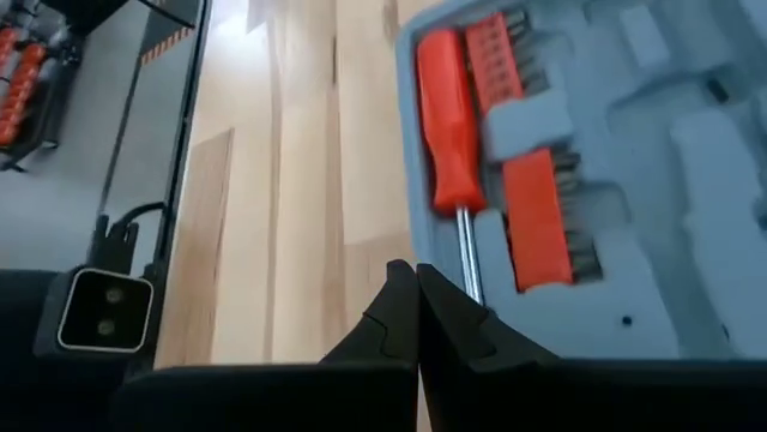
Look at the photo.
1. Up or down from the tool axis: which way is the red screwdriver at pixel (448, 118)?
up
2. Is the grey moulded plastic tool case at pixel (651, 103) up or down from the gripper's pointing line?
up
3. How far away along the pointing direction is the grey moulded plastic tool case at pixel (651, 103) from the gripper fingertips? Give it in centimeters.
3.9 centimeters
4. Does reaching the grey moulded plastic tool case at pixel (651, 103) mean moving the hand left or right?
right
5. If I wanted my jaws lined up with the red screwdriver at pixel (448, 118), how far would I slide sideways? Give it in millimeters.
16 millimeters to the right
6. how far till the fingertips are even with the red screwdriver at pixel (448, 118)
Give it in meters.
0.062 meters
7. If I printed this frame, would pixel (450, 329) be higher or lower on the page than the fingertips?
lower
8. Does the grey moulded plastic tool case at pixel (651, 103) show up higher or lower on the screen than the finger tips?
higher
